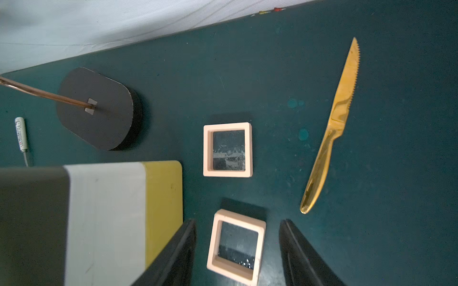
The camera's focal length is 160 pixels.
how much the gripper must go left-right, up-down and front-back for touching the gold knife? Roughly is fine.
right by 13 centimeters, up by 1 centimeter, forward by 13 centimeters
